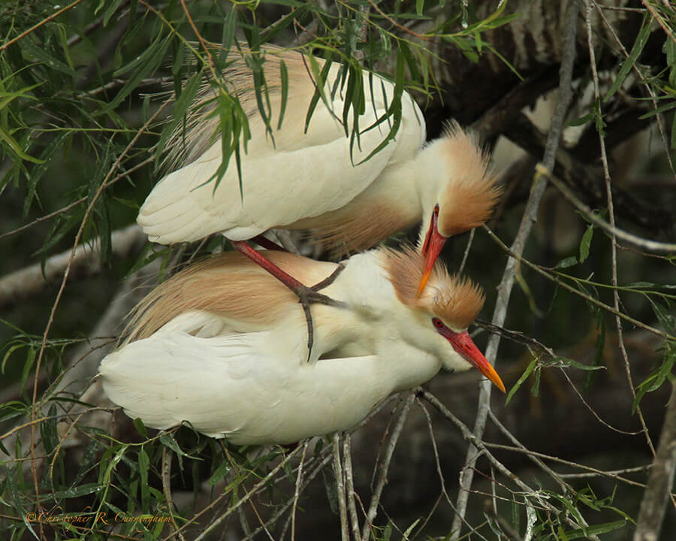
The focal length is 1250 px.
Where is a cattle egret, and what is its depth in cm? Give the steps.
Location: (262, 357)
Edge pixels: (103, 372), (475, 315)
Apparent size = sqrt((475 - 103)**2 + (372 - 315)**2) = 376 px
Real size ~ 29.6 cm
Distance = focal length * real size / apparent size = 1250 * 29.6 / 376 = 98.4 cm
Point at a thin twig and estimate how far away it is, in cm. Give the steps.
Location: (488, 454)
Edge pixels: (417, 389), (595, 538)
Apparent size = sqrt((595 - 417)**2 + (538 - 389)**2) = 232 px
Real size ~ 18.4 cm
Distance = focal length * real size / apparent size = 1250 * 18.4 / 232 = 99.1 cm
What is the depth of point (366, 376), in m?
0.964
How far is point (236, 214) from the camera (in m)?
1.003
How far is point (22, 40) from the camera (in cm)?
98.2
